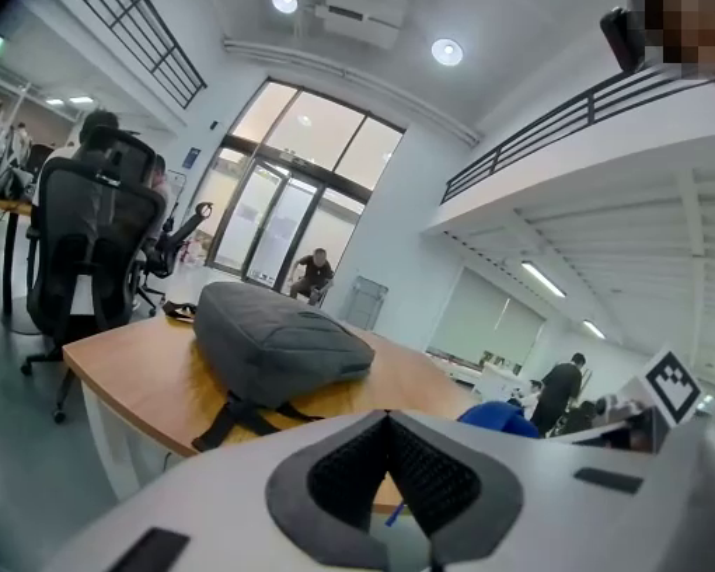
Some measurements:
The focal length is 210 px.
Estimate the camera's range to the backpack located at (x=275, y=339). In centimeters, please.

Estimated at 29.8 cm.

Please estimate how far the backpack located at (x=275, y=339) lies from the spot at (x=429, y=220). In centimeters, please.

The distance is about 427.9 cm.

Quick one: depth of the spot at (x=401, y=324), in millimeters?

Close to 4179 mm.

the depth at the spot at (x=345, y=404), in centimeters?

About 41.6 cm.

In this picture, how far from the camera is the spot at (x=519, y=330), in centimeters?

That's 449.4 cm.

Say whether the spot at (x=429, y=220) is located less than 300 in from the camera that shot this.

yes

